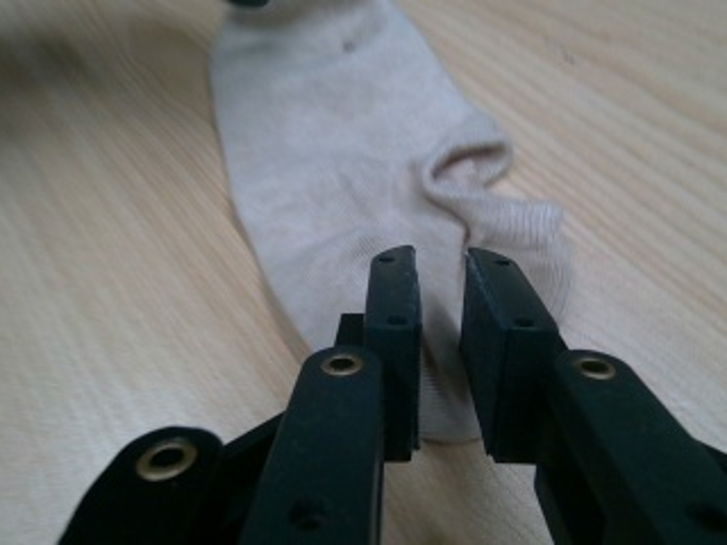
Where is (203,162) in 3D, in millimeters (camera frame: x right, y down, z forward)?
(-50, -35, 160)

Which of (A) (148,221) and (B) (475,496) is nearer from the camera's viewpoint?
(B) (475,496)

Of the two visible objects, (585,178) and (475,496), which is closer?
(475,496)

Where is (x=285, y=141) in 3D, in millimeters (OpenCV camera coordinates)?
(-24, -41, 156)

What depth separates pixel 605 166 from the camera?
0.14 m

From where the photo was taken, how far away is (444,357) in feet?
0.32

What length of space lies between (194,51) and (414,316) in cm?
16.7

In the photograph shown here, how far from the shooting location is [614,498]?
0.161ft

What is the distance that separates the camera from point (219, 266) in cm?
13.7

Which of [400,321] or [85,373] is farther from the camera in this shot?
[85,373]

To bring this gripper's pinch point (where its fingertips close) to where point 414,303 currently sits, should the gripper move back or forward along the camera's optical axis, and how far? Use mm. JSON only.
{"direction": "back", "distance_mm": 34}

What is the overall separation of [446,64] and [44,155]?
0.458ft

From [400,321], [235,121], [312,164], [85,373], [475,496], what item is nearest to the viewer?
[400,321]

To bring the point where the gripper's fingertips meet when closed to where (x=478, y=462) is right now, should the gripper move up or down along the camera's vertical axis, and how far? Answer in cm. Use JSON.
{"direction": "down", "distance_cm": 3.4}

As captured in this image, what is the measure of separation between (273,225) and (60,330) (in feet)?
0.20

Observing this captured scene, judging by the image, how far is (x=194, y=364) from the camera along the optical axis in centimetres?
12.2

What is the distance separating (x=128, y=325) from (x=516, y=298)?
3.91 inches

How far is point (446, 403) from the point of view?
0.09 metres

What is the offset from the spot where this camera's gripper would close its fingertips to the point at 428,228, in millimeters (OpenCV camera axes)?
(-1, -17, 8)

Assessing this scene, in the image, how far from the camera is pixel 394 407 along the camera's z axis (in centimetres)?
7.2

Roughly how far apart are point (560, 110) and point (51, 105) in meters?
0.18

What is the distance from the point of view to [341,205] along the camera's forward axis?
13.0cm

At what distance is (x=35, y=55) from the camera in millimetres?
200

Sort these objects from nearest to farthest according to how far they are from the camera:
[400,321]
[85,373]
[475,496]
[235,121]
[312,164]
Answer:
[400,321], [475,496], [85,373], [312,164], [235,121]

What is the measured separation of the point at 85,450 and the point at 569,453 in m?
0.10

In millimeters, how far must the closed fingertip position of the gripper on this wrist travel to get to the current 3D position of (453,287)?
6

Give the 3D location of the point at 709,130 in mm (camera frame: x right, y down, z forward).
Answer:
(111, -46, 150)
